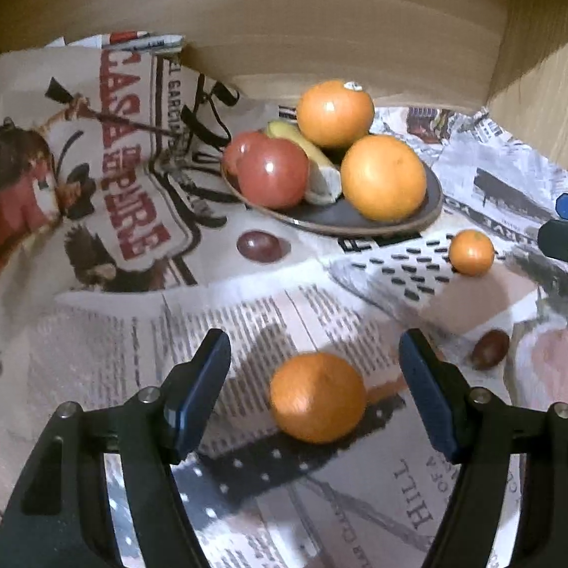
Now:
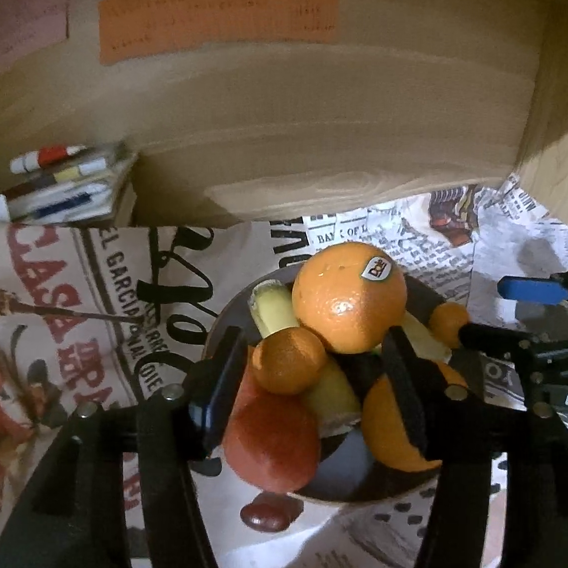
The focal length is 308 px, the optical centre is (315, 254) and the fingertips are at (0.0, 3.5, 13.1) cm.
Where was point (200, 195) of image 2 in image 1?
[229, 80]
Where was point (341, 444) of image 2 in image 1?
[325, 210]
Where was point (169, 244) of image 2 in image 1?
[210, 89]
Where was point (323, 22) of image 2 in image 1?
out of view
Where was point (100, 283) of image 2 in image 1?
[158, 98]
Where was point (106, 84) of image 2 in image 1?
out of view
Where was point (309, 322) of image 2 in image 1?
[307, 125]
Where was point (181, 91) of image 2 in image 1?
[227, 6]
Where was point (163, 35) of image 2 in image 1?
out of view
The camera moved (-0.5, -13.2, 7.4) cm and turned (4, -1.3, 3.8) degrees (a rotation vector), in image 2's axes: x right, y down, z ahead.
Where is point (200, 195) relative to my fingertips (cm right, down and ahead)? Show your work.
Match in image 1: (229, 80)
Lens distortion: too large to triangulate
Depth ~ 27.8 cm
Right of the camera ~ -11.1 cm
Down from the camera ~ -5.7 cm
Offset = (right, down, depth) - fingertips = (-11.1, -5.7, 27.8) - (0.0, 3.5, 13.1) = (-11.1, -9.2, 14.7) cm
Is that point where the fingertips would close? no
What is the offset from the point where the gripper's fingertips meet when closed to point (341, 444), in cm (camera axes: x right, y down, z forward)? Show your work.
Match in image 1: (325, 210)
Lens distortion: too large to triangulate
Depth ~ 15.9 cm
Right of the camera ~ 1.6 cm
Down from the camera ~ 11.5 cm
Offset = (right, down, depth) - fingertips = (1.6, 11.5, 15.9) - (0.0, 3.5, 13.1) = (1.6, 8.0, 2.8) cm
Is that point where the fingertips would close? no
